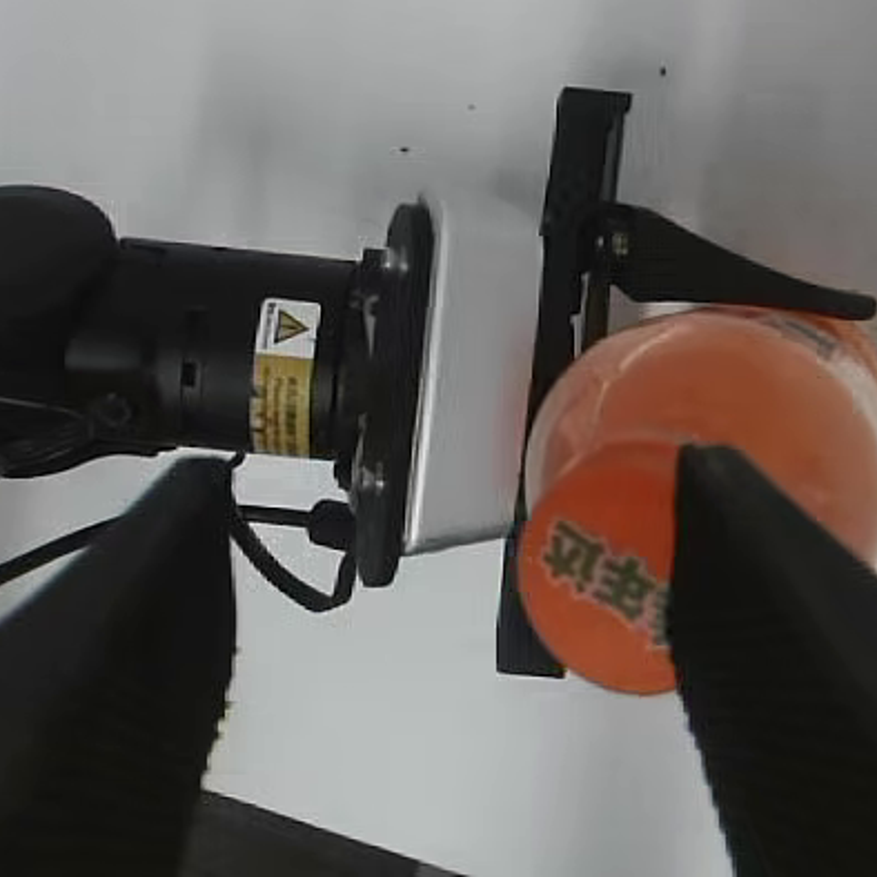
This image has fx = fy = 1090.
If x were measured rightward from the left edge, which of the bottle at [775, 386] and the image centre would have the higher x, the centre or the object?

the object

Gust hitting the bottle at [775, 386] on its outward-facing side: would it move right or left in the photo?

left

